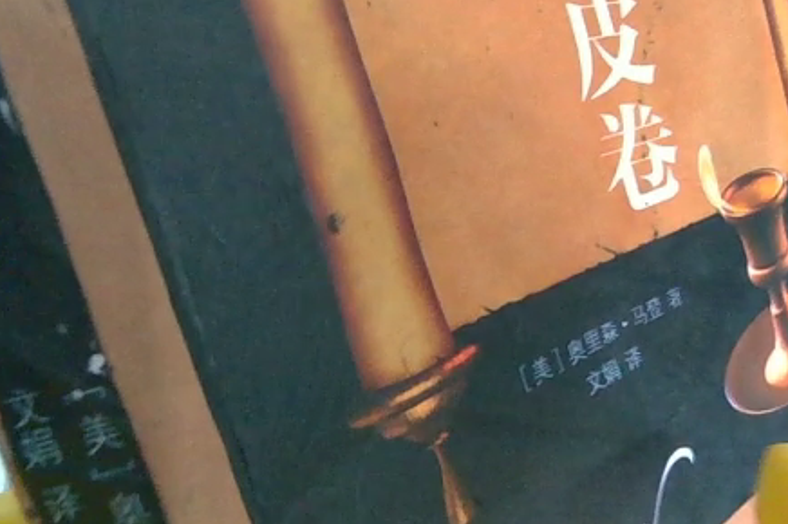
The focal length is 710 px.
For the jaws to point directly at the book at pixel [517, 244], the camera frame direction is up.
